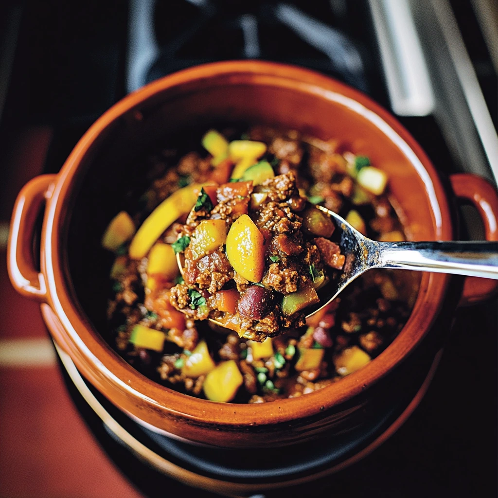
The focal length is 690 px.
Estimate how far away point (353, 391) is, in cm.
29.6
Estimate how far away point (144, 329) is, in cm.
34.8
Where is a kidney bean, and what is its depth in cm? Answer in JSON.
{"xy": [255, 302], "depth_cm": 29.6}
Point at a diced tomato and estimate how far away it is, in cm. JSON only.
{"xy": [234, 190], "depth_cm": 32.5}
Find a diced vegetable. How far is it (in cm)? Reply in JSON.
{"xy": [163, 219], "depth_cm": 36.4}
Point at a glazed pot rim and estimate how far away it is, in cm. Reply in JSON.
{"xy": [187, 404], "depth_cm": 29.5}
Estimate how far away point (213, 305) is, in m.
0.308
